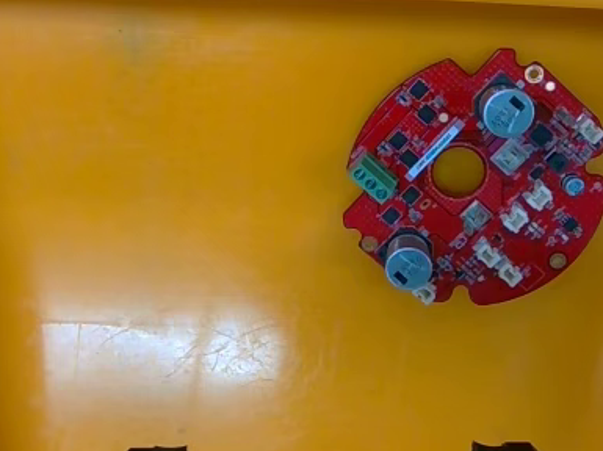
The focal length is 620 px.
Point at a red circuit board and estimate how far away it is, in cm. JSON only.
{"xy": [552, 240], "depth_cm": 22.2}
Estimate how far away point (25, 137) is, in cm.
21.8
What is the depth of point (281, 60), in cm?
21.1
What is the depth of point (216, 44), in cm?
20.8
